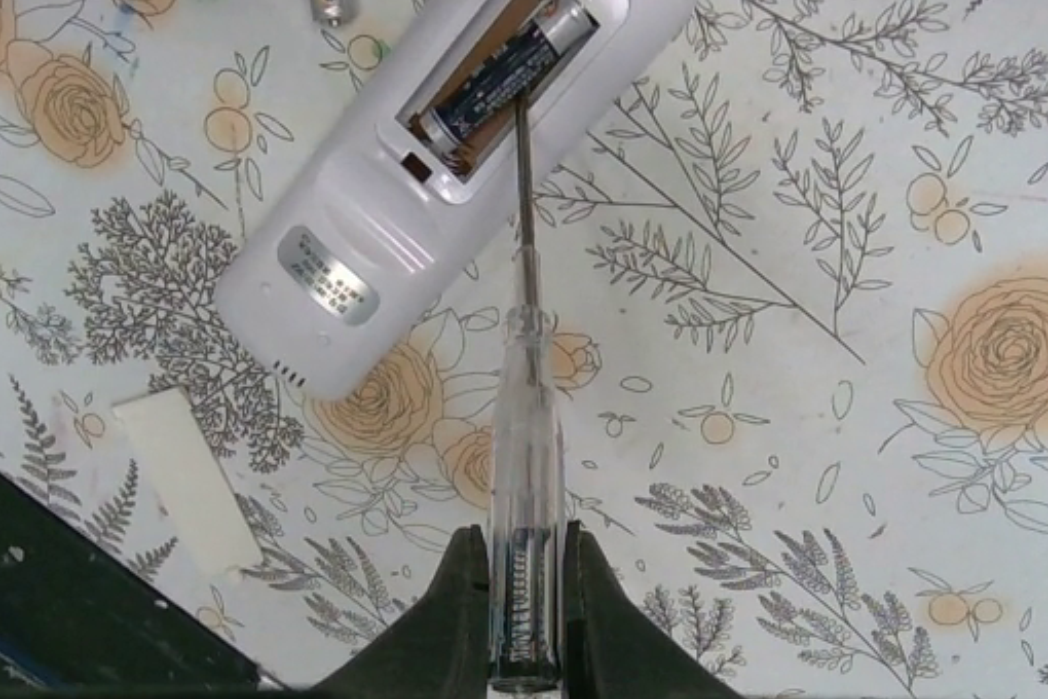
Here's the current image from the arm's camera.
1. What's the distance to the paper scrap at (x=192, y=482) from the camera position?
I'd say 9.8 inches.
2. The paper scrap at (x=192, y=482): how long?
About 2.4 inches, I think.
